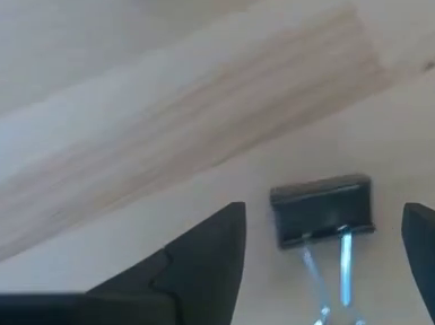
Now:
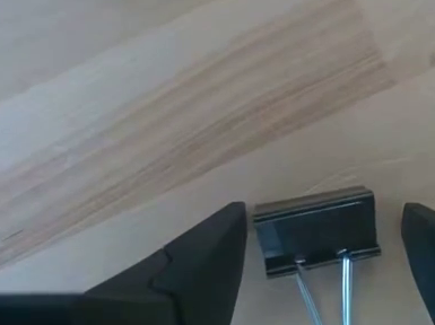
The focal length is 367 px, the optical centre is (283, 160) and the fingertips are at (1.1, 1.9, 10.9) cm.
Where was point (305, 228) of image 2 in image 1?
[311, 208]
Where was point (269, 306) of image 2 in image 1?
[280, 274]
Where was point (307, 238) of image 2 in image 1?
[313, 216]
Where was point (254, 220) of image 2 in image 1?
[269, 202]
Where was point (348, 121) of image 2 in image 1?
[348, 119]
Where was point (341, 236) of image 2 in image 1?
[342, 215]
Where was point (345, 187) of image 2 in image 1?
[346, 174]
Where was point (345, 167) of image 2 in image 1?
[345, 157]
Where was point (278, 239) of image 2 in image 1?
[289, 218]
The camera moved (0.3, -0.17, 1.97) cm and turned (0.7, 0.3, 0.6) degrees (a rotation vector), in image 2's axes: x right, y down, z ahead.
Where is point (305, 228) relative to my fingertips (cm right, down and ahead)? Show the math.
Same point in image 1: (311, 208)
Lens distortion: small
Without the rotation = (311, 208) rotated by (-0.7, -0.3, -0.6) degrees = (310, 212)
Parallax in y = 212 − 228 = -16 px
Pixels from centre = 212 − 160 = 52 px
Depth = (focal length × move down − pixels from centre × move ahead) ÷ parallax = (367 × (-0.17) − 52 × 1.97) ÷ (-16) = (-62.39 − 102.44) ÷ (-16) = -164.83 ÷ (-16) = 10.3 cm
Right of the camera = (x − centre x) × depth ÷ focal length = (305 − 283) × 10.3 ÷ 367 = 0.6 cm
Down from the camera = (y − centre y) × depth ÷ focal length = (228 − 160) × 10.3 ÷ 367 = 1.9 cm
Offset = (right, down, depth) − fingertips = (0.6, 1.9, 10.3) − (1.1, 1.9, 10.9) = (-0.5, 0.0, -0.6) cm
Would the fingertips close on that exact spot? yes
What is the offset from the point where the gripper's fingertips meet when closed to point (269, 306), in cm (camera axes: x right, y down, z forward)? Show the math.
Same point in image 1: (280, 274)
Lens distortion: small
Without the rotation = (280, 274) rotated by (-0.7, -0.3, -0.6) degrees = (279, 279)
Parallax in y = 279 − 306 = -27 px
Pixels from centre = 279 − 160 = 119 px
Depth = (focal length × move down − pixels from centre × move ahead) ÷ parallax = (367 × (-0.17) − 119 × 1.97) ÷ (-27) = (-62.39 − 234.43) ÷ (-27) = -296.82 ÷ (-27) = 11.0 cm
Right of the camera = (x − centre x) × depth ÷ focal length = (269 − 283) × 11.0 ÷ 367 = -0.4 cm
Down from the camera = (y − centre y) × depth ÷ focal length = (306 − 160) × 11.0 ÷ 367 = 4.4 cm
Offset = (right, down, depth) − fingertips = (-0.4, 4.4, 11.0) − (1.1, 1.9, 10.9) = (-1.5, 2.5, 0.1) cm
Would the fingertips close on that exact spot? no
